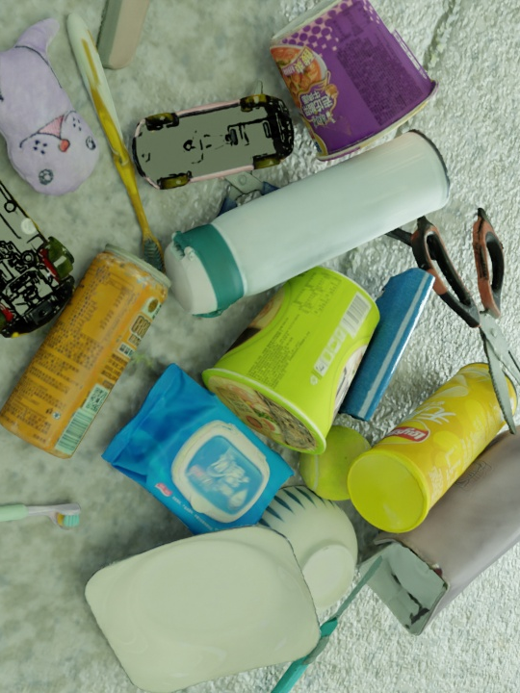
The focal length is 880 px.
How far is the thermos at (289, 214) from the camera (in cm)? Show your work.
Edge pixels: (172, 284), (445, 163)
Physical size across the view ~ 22.7 cm
Size in pixels = sqrt((445 - 172)**2 + (284 - 163)**2) = 299 px
Depth = focal length * physical size / size in pixels = 880 * 22.7 / 299 = 66.8 cm
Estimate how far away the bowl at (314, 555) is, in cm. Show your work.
Edge pixels: (278, 489), (345, 594)
Physical size across the view ~ 10.8 cm
Size in pixels = sqrt((345 - 278)**2 + (594 - 489)**2) = 125 px
Depth = focal length * physical size / size in pixels = 880 * 10.8 / 125 = 76.0 cm
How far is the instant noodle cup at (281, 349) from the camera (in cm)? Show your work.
Edge pixels: (368, 294), (248, 426)
Physical size across the view ~ 14.2 cm
Size in pixels = sqrt((368 - 248)**2 + (426 - 294)**2) = 178 px
Depth = focal length * physical size / size in pixels = 880 * 14.2 / 178 = 70.2 cm
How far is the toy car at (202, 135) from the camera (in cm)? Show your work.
Edge pixels: (132, 157), (293, 126)
Physical size across the view ~ 12.0 cm
Size in pixels = sqrt((293 - 132)**2 + (157 - 126)**2) = 164 px
Depth = focal length * physical size / size in pixels = 880 * 12.0 / 164 = 64.4 cm
